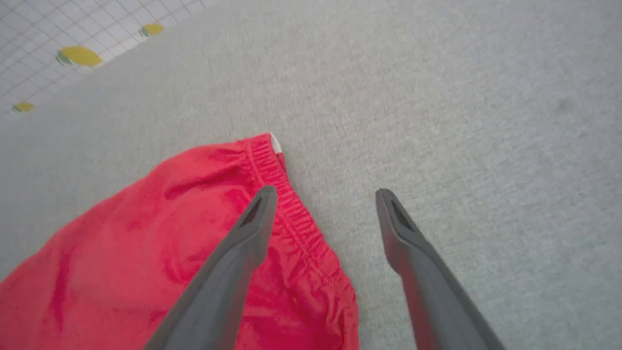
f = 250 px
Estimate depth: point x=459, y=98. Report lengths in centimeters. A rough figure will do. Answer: 17 centimeters
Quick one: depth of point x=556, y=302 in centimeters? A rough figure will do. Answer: 12 centimeters
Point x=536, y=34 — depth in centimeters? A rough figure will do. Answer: 17 centimeters
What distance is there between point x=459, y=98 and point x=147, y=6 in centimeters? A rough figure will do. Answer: 82 centimeters
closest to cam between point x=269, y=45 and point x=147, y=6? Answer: Point x=269, y=45
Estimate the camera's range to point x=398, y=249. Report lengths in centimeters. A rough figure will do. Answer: 8 centimeters
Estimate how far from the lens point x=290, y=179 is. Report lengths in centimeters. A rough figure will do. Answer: 18 centimeters
